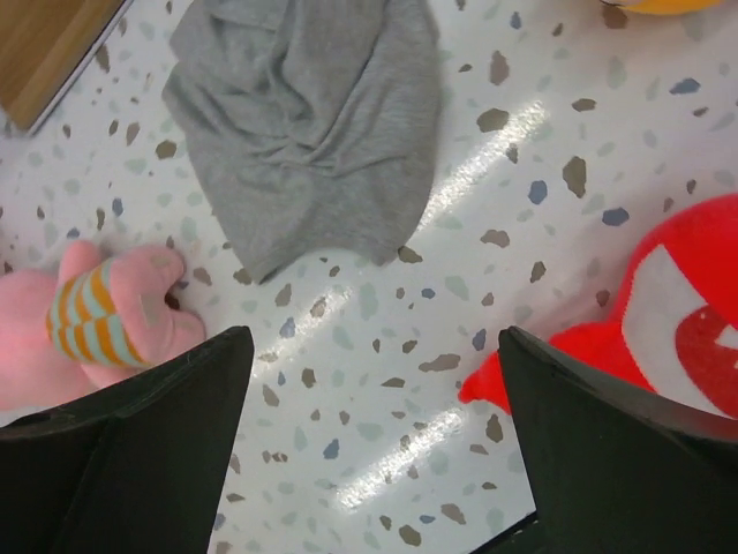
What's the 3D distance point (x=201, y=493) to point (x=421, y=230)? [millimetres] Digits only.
247
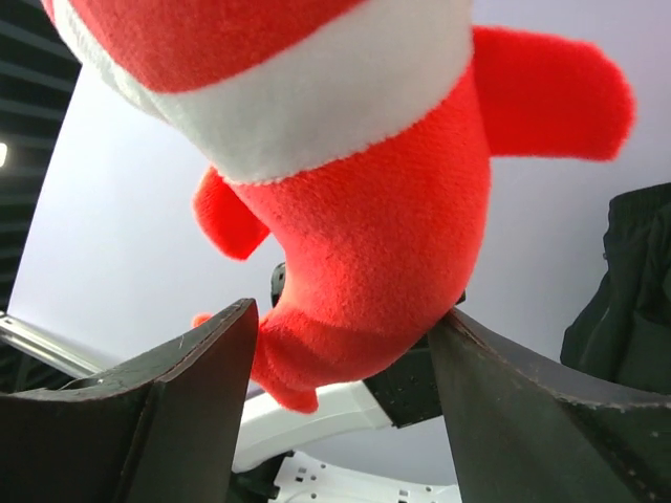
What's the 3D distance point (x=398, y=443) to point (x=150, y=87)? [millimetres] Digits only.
727
